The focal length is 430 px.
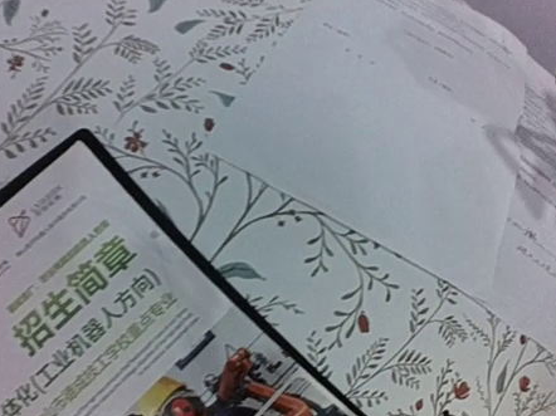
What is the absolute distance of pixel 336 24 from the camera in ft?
1.063

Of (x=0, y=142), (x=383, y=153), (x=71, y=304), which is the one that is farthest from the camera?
(x=383, y=153)

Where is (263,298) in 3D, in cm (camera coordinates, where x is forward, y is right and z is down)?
(22.8, -0.8, 4.9)

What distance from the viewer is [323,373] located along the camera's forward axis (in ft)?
0.719

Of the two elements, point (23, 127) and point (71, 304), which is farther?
point (23, 127)

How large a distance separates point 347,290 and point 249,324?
0.061m

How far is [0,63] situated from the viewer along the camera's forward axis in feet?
0.804

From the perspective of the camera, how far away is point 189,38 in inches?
11.25

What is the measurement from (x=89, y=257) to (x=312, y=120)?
0.164 meters

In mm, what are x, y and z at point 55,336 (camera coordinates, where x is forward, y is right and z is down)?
(193, -114, 65)

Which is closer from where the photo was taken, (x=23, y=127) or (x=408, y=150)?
(x=23, y=127)

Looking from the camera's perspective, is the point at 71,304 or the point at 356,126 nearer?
the point at 71,304

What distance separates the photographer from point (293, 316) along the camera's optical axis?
0.228m

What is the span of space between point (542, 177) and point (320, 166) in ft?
0.667

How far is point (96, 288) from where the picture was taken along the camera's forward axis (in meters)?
0.207

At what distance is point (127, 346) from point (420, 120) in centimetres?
25.0

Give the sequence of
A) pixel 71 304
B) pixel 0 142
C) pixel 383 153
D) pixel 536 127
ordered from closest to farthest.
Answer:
1. pixel 71 304
2. pixel 0 142
3. pixel 383 153
4. pixel 536 127

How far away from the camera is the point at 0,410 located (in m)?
0.170

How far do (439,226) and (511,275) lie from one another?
68mm

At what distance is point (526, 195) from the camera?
302mm

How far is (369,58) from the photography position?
317mm

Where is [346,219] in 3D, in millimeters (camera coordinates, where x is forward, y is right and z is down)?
(258, 42, 7)

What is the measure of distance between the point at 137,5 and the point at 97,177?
0.148 m
